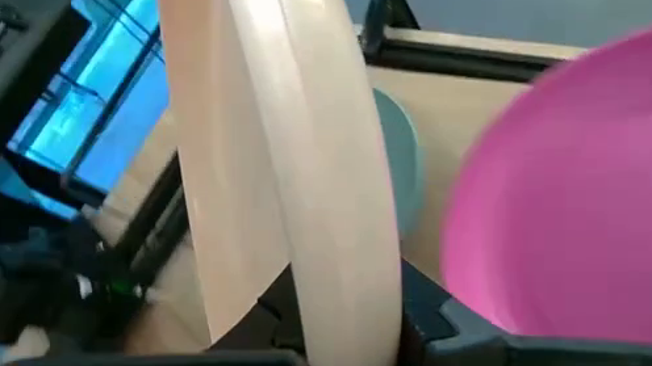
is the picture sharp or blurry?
it's fairly blurry, especially over on the left side.
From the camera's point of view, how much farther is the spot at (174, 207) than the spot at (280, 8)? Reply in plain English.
The spot at (174, 207) is 39.8 cm farther back.
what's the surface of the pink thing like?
smooth and plain
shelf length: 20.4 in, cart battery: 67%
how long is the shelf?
the shelf is 20.4 in long.
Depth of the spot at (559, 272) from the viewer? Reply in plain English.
That's 20.1 cm.
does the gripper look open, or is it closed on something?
closed on something
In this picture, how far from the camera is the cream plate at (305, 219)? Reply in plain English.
6.1 cm or so.
